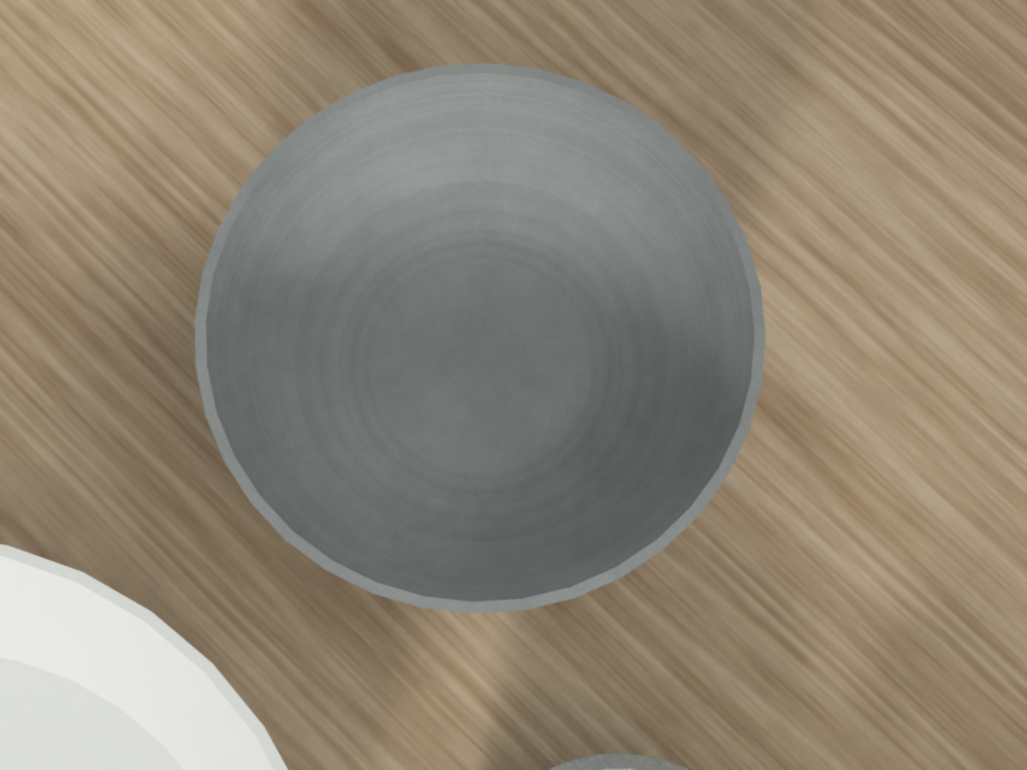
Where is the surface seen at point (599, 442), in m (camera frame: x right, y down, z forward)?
(0.025, 0.017, 0.488)

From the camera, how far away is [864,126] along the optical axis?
0.519 m

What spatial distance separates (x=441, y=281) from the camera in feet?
1.642

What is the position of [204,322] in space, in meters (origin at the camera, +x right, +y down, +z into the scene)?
(-0.083, -0.017, 0.453)

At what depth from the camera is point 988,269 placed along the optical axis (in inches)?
20.01

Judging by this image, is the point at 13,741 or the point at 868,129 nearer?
the point at 13,741

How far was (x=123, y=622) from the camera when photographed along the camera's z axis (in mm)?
439

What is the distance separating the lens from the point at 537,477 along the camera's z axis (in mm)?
486

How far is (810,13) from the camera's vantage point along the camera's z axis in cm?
52.8

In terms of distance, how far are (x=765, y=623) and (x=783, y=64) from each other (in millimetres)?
173

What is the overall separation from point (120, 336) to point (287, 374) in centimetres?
5.6

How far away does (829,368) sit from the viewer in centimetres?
50.0

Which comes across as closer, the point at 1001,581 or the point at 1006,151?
the point at 1001,581

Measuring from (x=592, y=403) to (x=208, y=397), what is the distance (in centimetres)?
11.3

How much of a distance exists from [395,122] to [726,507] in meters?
0.146

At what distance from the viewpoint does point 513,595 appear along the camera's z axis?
1.447 ft
